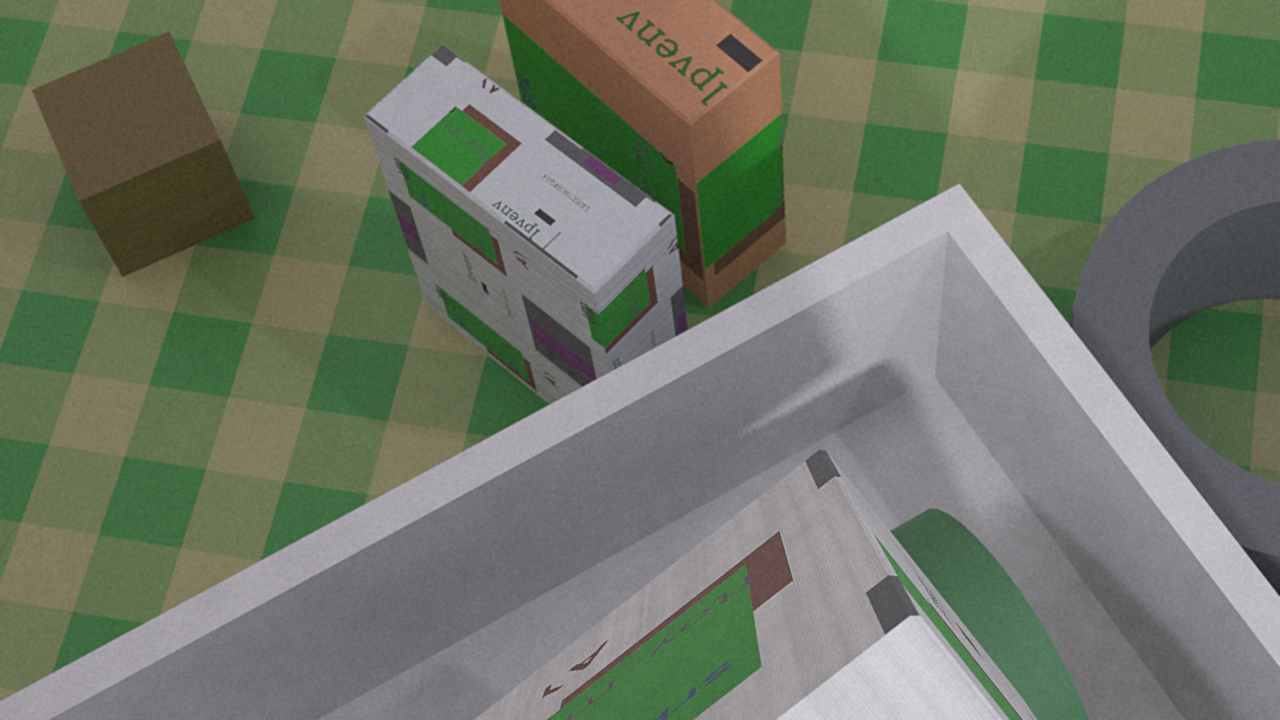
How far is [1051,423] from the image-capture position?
0.50m

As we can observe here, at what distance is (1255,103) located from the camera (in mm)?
597

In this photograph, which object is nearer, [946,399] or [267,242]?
[946,399]

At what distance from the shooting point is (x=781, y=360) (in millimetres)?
508

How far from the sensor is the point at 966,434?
554 mm

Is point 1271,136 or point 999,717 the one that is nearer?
point 999,717

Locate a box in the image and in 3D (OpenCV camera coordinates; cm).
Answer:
(667, 116), at (0.6, -5.6, 51.1)

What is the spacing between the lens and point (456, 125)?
0.50 m

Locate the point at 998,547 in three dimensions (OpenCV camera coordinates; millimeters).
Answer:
(88, 46, 540)

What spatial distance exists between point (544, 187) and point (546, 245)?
0.050 feet

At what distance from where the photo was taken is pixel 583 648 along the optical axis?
15.67 inches

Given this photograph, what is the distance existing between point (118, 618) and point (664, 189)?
0.17m

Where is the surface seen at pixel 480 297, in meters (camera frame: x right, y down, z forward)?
(-0.039, -0.015, 0.545)

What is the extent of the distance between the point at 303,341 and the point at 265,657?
0.388 feet

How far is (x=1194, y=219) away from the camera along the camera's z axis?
0.53 meters

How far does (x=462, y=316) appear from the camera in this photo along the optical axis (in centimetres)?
56.9

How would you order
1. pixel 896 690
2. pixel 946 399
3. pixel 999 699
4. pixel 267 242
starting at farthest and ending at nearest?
pixel 267 242 > pixel 946 399 > pixel 999 699 > pixel 896 690

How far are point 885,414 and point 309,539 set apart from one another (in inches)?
6.27
